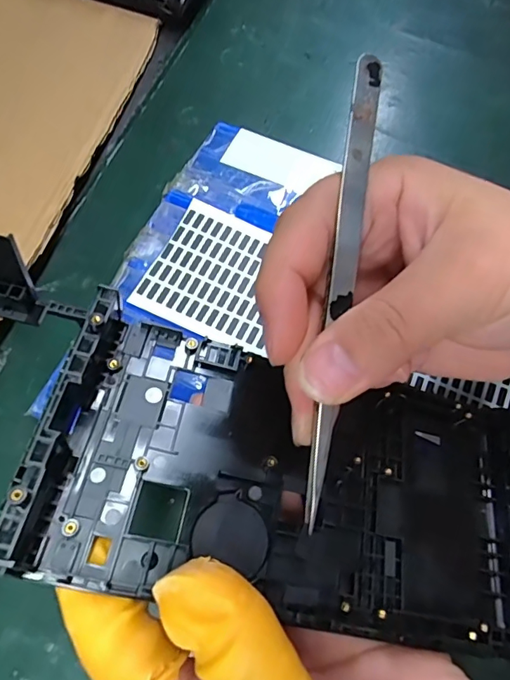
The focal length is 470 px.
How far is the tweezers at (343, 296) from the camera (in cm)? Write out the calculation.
Edges: (370, 54), (312, 531)
Real size across the line of sight ≈ 13.4 cm
Size in pixels = √((370 - 312)² + (531 - 54)²) = 481 px
Depth = focal length × real size / size in pixels = 470 × 13.4 / 481 = 13.1 cm
